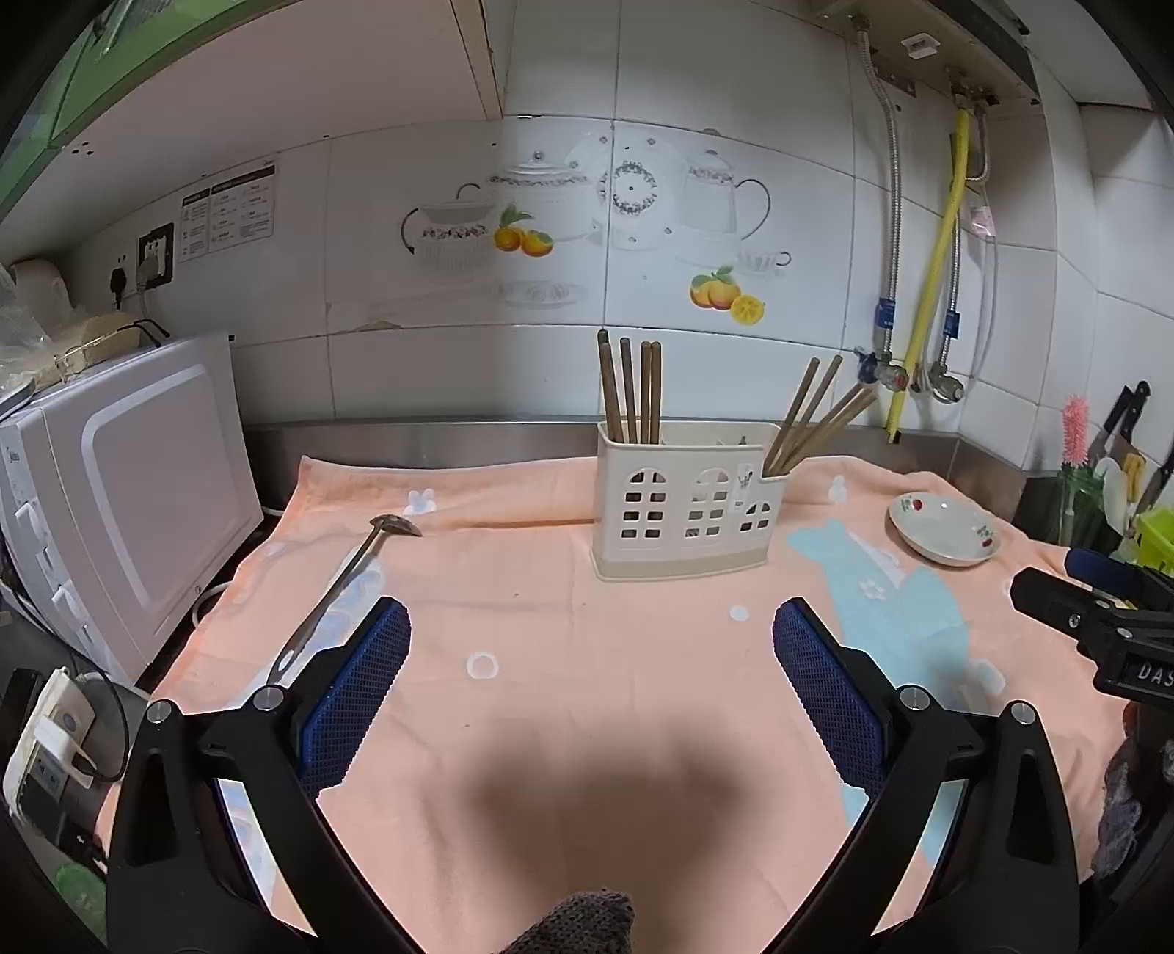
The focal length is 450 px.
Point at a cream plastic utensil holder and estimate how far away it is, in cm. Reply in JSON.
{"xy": [690, 505], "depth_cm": 40.7}
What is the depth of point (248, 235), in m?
0.38
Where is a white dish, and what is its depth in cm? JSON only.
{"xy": [947, 531], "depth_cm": 49.9}
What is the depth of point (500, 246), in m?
0.44
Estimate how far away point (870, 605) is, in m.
0.39
